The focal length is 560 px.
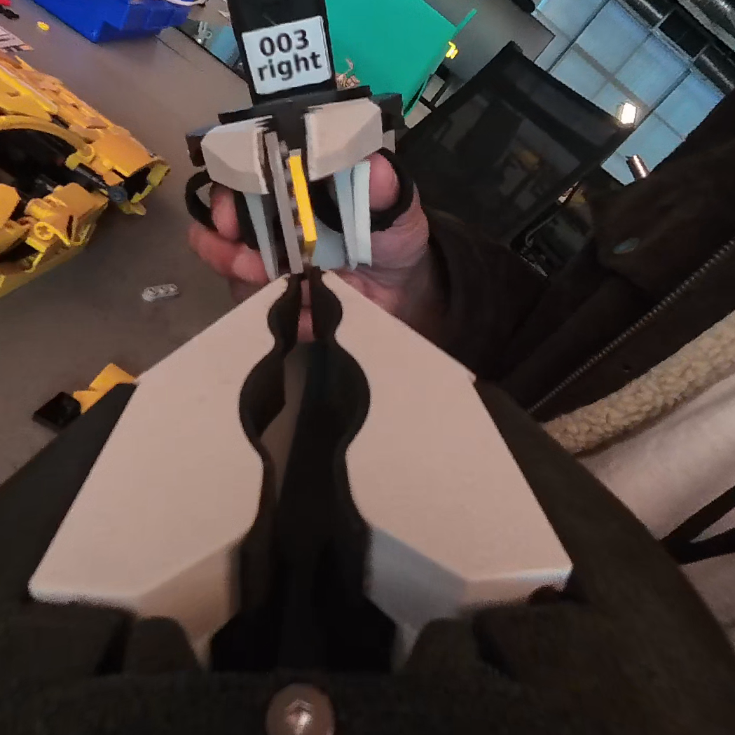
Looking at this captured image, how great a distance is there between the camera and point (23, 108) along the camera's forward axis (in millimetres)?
204

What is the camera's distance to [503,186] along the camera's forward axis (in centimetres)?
132.4

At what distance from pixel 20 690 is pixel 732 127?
0.426 meters

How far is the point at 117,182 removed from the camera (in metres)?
0.258

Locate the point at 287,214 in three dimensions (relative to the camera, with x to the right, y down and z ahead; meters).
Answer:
(-0.023, -0.043, 0.152)

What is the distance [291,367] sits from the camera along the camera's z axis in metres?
0.325

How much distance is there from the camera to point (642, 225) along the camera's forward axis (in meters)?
0.346

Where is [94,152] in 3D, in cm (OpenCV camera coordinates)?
(-13.4, -10.6, 25.5)

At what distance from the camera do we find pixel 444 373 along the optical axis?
100 mm

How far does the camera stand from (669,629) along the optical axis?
0.066 meters

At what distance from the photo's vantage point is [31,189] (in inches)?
9.03

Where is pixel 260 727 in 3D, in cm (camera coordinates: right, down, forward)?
(-1.0, 3.1, 5.1)

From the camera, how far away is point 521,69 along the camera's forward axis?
1.395 metres
